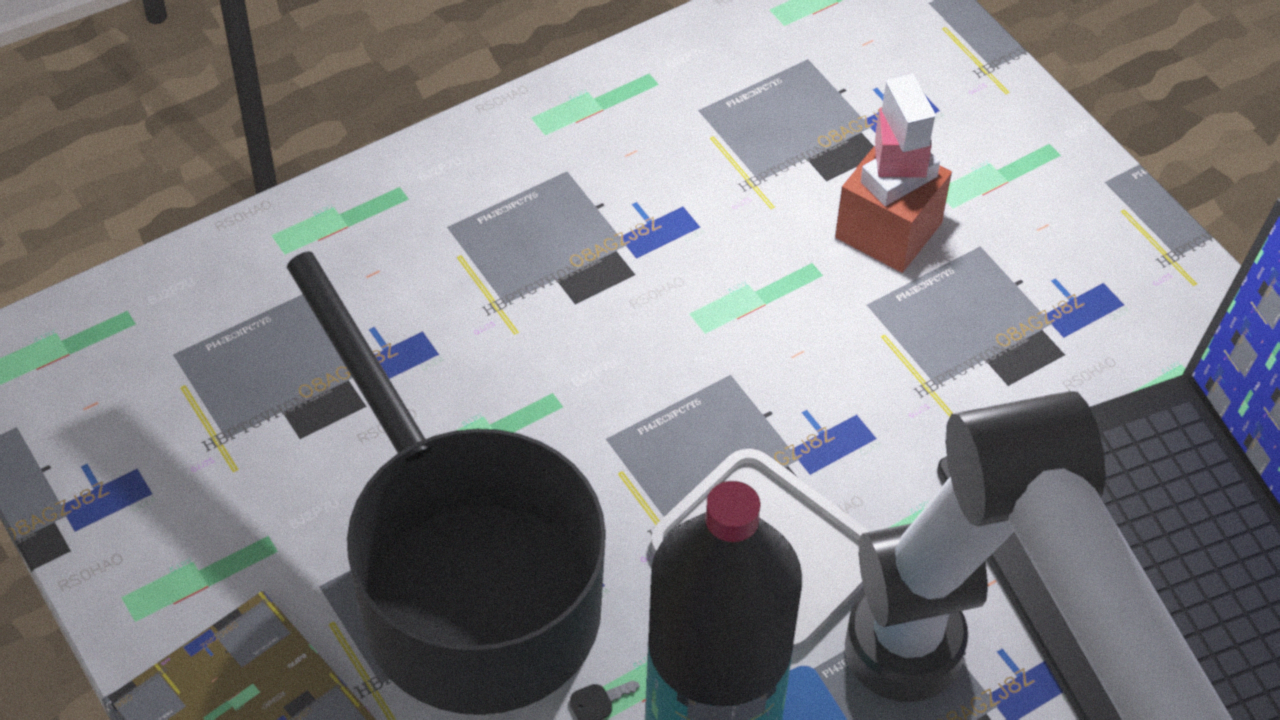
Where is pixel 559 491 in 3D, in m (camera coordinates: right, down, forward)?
(-0.055, 0.090, 1.532)

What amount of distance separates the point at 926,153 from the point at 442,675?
1.746 ft

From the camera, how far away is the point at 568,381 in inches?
65.04

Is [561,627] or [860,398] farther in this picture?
[860,398]

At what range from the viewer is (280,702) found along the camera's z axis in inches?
58.29

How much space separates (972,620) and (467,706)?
1.158ft

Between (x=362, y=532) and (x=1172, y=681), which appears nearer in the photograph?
(x=1172, y=681)

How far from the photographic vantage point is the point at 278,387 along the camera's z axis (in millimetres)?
1644

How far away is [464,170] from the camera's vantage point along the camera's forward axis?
69.73 inches

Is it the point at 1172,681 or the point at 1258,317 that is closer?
the point at 1172,681

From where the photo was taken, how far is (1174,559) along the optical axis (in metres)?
1.557

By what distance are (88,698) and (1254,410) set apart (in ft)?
4.428

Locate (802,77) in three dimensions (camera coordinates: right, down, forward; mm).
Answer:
(134, -233, 1837)

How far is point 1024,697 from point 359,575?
0.456 meters

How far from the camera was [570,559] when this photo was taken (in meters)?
1.558

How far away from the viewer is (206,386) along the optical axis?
164.4cm

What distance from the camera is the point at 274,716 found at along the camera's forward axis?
4.837ft
